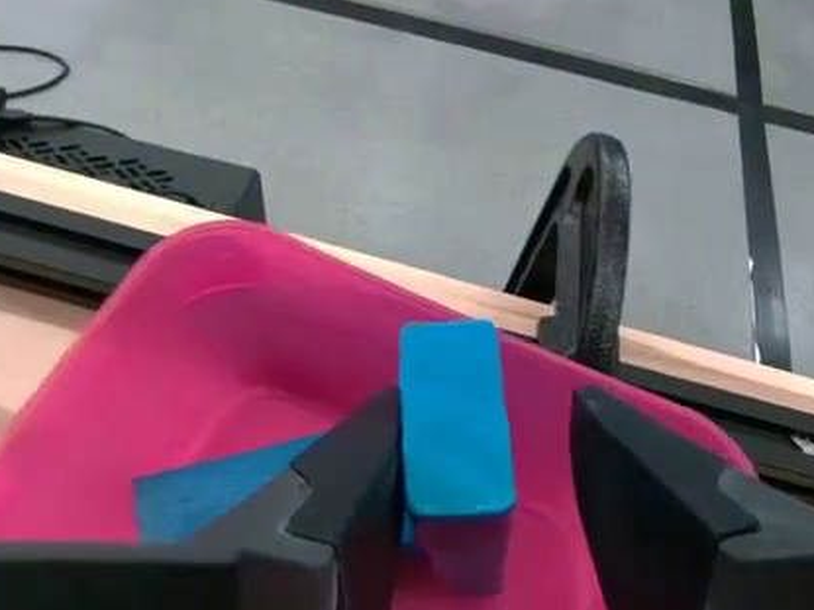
measured fingertip distance to the block at <456, 422> ... 0.02 m.
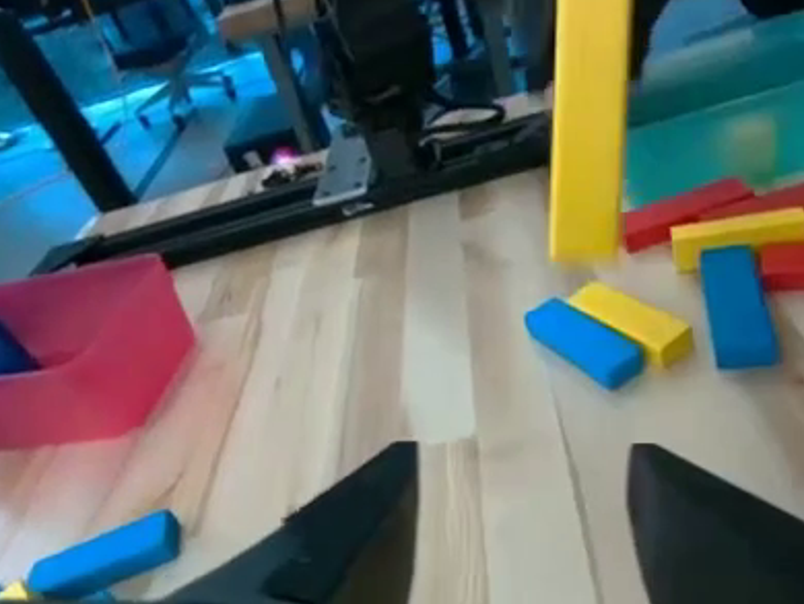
measured fingertip distance to the red block at <648, 225> ... 0.36 m.
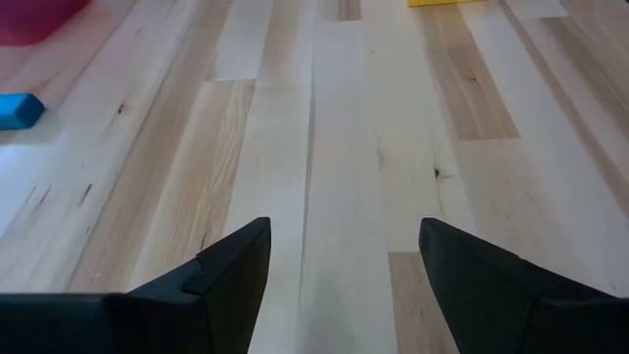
measured fingertip distance to the red block at <31, 18> ... 0.38 m.
